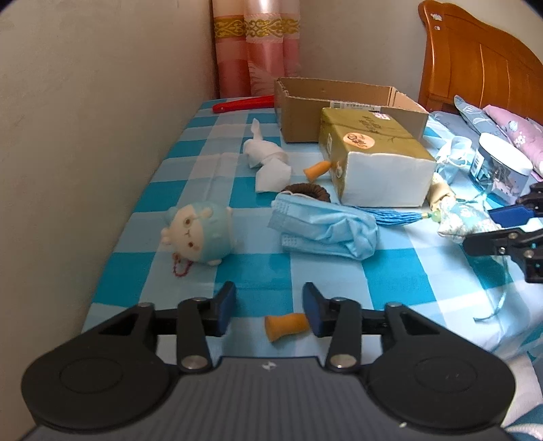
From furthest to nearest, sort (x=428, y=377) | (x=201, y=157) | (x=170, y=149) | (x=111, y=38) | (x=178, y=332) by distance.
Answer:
(x=170, y=149)
(x=201, y=157)
(x=111, y=38)
(x=178, y=332)
(x=428, y=377)

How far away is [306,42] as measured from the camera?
3.057 ft

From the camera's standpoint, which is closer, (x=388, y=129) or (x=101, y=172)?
(x=101, y=172)

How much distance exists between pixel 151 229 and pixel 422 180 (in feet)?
0.871

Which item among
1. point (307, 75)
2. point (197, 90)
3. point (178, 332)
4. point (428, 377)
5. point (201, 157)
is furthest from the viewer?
point (307, 75)

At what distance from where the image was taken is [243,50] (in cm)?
55.3

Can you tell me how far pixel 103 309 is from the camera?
0.514 feet

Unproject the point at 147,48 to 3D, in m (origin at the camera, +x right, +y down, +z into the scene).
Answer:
(-0.152, -0.227, 0.231)

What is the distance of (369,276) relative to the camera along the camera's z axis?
0.177 meters

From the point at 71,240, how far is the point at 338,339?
189 millimetres

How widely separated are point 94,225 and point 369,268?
229mm

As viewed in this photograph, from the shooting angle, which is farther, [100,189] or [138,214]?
[138,214]

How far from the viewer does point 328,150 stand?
0.895 ft

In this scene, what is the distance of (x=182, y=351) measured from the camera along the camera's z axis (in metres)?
0.064

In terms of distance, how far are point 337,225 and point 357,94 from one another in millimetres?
351

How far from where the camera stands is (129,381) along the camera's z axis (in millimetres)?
47

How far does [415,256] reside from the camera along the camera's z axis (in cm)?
18.8

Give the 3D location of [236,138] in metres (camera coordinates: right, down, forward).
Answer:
(-0.047, -0.134, 0.358)

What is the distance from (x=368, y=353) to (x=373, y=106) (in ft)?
0.996

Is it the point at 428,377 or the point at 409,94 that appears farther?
the point at 409,94

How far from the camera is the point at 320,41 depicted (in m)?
0.924

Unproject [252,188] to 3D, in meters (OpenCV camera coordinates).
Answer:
(-0.016, -0.041, 0.262)

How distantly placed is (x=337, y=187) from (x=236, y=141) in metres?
0.181
